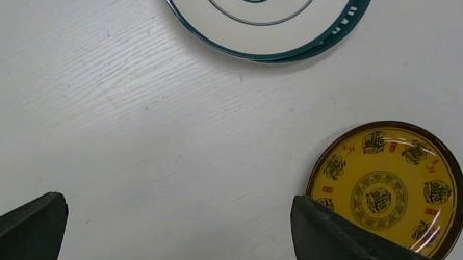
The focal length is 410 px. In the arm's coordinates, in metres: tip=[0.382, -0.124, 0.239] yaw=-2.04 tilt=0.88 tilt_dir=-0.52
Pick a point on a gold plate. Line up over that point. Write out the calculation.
Gold plate: pixel (389, 177)
Spot straight below the gripper: (171, 175)
Gap right in the picture ≈ 0.201 m
Gap up in the picture ≈ 0.000 m
Picture right, in the arm's axes = (cos(yaw), sin(yaw)) = (cos(-2.04), sin(-2.04)) = (-0.452, -0.892)
Picture up, in the arm's axes = (-sin(yaw), cos(yaw)) = (0.892, -0.452)
Move = gap right × picture right + gap up × picture up = 0.201 × (-0.452, -0.892) + 0.000 × (0.892, -0.452) = (-0.091, -0.179) m
Target = tip + move = (0.382, -0.124) + (-0.091, -0.179) = (0.291, -0.303) m
Length of the move = √((-0.091)² + (-0.179)²) = 0.201 m
Already lined up (within 0.02 m)? 0.201 ≥ 0.02, so no
